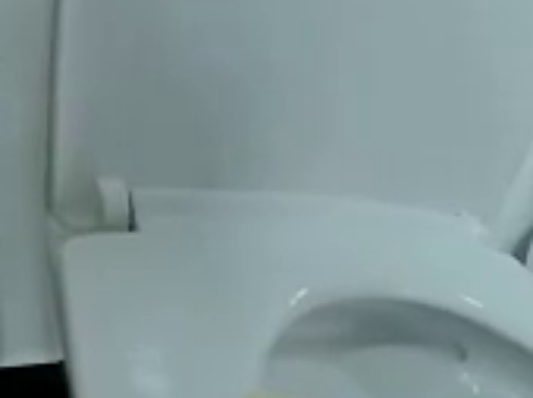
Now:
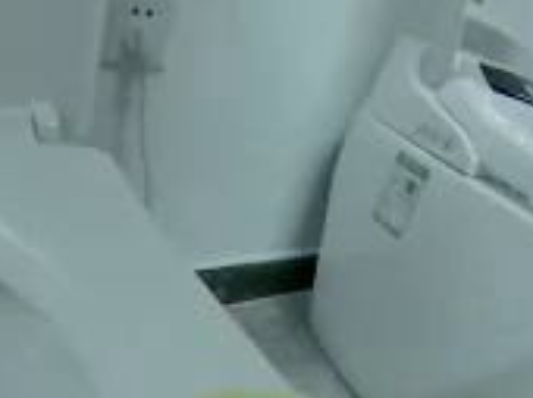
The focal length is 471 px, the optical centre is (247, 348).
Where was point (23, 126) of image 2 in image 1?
[469, 231]
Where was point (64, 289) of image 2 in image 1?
out of view
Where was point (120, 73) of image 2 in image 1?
hidden
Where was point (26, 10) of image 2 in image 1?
[485, 151]
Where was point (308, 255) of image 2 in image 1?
hidden
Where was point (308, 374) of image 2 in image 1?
out of view
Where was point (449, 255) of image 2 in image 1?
out of view
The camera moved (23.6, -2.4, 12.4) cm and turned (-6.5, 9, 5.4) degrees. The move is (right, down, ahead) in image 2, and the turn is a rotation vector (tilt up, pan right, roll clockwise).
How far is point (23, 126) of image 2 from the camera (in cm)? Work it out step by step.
Same point in image 1: (469, 231)
Lens distortion: too large to triangulate
Estimated depth ≈ 23.8 cm
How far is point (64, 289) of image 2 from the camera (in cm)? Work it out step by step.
Same point in image 1: out of view, so can't triangulate
Estimated depth ≈ 18.2 cm
